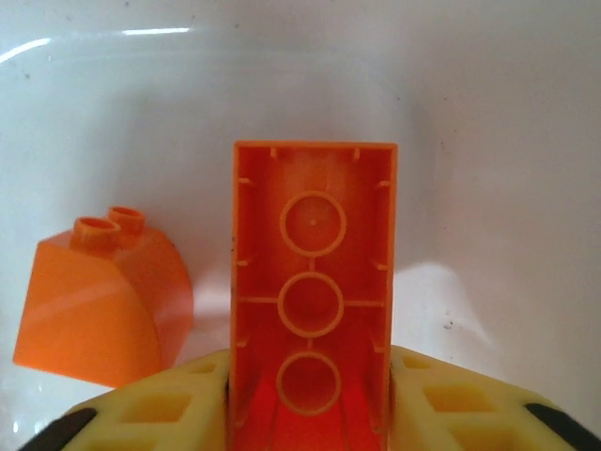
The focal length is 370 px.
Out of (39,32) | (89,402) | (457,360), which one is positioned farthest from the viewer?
(457,360)

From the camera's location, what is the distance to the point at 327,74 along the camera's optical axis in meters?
0.095

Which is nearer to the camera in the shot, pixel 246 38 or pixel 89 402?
pixel 89 402

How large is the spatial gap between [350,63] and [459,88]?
0.034 metres

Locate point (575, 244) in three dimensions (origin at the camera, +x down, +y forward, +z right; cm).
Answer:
(0.6, 11.6, 8.7)

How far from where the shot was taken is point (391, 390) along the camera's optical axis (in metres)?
0.075

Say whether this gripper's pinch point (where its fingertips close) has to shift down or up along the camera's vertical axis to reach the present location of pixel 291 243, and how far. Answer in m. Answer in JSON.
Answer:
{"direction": "up", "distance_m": 0.032}

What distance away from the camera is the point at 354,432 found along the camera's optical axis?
77 millimetres

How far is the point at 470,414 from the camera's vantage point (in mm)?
60

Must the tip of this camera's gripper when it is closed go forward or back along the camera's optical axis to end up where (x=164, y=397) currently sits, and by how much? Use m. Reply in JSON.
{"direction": "back", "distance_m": 0.024}

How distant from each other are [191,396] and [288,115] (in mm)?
71

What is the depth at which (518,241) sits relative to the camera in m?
0.114

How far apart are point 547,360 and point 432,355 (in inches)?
1.66

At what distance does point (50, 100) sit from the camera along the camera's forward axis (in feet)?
0.300

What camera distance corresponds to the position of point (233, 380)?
7.4 centimetres

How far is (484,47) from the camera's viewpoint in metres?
0.102

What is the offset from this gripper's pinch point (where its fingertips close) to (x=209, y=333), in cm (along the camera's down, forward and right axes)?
(-0.3, 1.8, -3.0)

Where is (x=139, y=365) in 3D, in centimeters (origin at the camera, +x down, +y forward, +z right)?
(3.1, 8.0, -3.6)

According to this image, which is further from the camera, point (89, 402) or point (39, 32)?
point (39, 32)

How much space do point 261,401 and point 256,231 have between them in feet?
0.121

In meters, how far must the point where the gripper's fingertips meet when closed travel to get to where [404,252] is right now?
0.043

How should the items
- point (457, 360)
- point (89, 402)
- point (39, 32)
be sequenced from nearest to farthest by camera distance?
point (89, 402)
point (39, 32)
point (457, 360)

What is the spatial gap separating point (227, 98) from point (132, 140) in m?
0.028

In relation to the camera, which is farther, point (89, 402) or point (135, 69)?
point (135, 69)

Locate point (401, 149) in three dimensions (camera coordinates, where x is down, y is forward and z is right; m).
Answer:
(-0.021, 0.102, 0.027)

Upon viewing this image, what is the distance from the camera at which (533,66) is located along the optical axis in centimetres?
10.4

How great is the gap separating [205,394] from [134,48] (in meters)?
0.080
